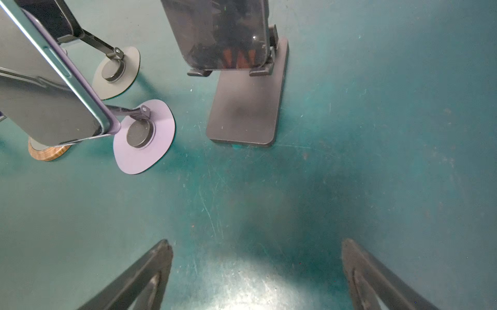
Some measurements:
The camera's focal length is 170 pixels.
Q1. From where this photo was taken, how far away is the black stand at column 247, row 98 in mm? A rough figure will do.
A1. Looks like 178 millimetres.

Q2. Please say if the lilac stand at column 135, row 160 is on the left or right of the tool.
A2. Confirmed: left.

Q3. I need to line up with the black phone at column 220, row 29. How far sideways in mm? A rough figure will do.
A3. Approximately 23 millimetres left.

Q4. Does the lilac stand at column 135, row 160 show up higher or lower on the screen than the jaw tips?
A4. The lilac stand at column 135, row 160 is higher in the picture.

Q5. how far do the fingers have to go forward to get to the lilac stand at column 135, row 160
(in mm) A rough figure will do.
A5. 112 millimetres.

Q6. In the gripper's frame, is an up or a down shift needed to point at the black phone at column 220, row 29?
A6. It's up.

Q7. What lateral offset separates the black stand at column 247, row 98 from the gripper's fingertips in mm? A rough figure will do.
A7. Estimate: 5 millimetres left.

